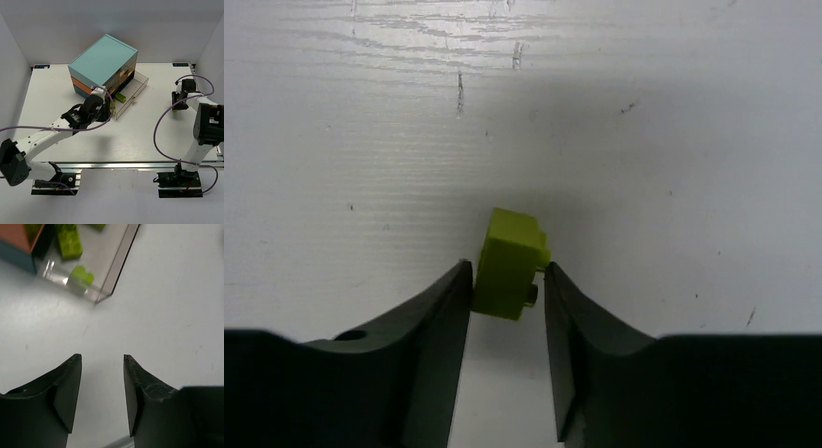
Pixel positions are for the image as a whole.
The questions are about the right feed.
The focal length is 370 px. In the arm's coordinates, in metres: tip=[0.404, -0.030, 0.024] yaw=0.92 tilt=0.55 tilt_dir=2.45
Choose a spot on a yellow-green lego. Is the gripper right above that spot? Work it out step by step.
Yellow-green lego: pixel (507, 257)
Going straight down, the gripper lands at: (507, 270)
Error right in the picture ≈ 0.000 m
Error up in the picture ≈ 0.014 m
Picture right, in the arm's axes = (cos(yaw), sin(yaw)) = (cos(0.92), sin(0.92)) = (0.606, 0.796)
Picture up, in the arm's axes = (-sin(yaw), cos(yaw)) = (-0.796, 0.606)
Move = error right × picture right + error up × picture up = 0.000 × (0.606, 0.796) + 0.014 × (-0.796, 0.606) = (-0.011, 0.008) m
Target = tip + move = (0.404, -0.030) + (-0.011, 0.008) = (0.393, -0.022) m
Length of the move = √((-0.011)² + 0.008²) = 0.014 m
Lined up (within 0.02 m)? 0.014 < 0.02, so yes
